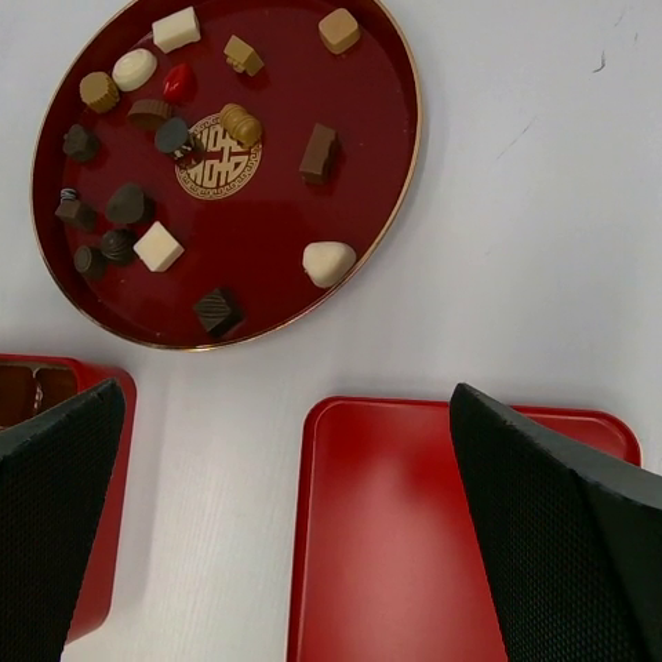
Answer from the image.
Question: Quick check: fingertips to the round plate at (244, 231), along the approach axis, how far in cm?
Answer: Close to 22 centimetres.

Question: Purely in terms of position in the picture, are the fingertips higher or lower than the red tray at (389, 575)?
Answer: In the picture, the fingertips appear higher than the red tray at (389, 575).

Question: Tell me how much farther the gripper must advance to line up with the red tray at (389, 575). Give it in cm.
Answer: 1 centimetre.

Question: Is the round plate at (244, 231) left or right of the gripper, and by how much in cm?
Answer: Maybe 3 centimetres to the left.

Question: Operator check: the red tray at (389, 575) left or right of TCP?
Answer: Right, as far as I can tell.

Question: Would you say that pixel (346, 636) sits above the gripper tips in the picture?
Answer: No.

